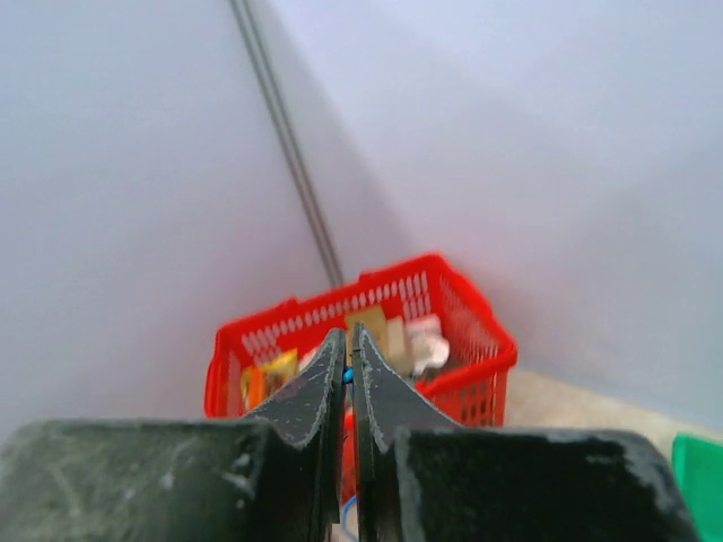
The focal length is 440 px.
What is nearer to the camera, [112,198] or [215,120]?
[112,198]

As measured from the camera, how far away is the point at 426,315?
90.0cm

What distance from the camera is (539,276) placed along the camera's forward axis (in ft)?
2.469

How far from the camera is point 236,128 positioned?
2.805ft

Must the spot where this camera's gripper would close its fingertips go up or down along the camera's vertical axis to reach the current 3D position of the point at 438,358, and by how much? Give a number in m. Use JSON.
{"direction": "down", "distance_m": 0.132}

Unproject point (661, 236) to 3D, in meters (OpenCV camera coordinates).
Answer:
(0.404, -0.051, 0.590)

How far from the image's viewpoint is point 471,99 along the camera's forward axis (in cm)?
65.8

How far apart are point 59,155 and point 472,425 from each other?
740 mm

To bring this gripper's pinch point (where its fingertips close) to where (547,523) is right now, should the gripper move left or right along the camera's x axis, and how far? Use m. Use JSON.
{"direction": "right", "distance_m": 0.016}

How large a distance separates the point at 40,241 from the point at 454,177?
655 millimetres

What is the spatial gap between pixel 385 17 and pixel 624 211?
17.82 inches

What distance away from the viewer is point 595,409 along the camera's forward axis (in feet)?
2.489

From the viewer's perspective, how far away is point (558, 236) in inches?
27.13

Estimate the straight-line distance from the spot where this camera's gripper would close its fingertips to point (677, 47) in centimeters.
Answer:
54.5

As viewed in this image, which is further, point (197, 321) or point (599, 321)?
point (197, 321)

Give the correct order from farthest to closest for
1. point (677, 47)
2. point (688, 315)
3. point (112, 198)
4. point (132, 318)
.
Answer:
point (132, 318) > point (112, 198) > point (688, 315) > point (677, 47)

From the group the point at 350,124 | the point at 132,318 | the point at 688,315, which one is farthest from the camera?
the point at 350,124

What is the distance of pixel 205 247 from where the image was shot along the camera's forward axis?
0.853 metres

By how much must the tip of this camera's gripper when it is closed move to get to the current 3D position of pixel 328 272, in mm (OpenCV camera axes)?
(-80, -25, 967)

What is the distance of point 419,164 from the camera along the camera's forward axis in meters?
0.787

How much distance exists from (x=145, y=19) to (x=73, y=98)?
17.5 cm

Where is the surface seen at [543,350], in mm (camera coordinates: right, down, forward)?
(347, 144, 838)

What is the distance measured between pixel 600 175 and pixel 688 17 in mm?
195

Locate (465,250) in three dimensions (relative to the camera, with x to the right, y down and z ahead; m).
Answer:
(0.195, -0.046, 0.827)

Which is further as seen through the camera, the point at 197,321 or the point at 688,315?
the point at 197,321

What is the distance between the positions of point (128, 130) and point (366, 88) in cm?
40.1

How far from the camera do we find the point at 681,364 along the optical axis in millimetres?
671
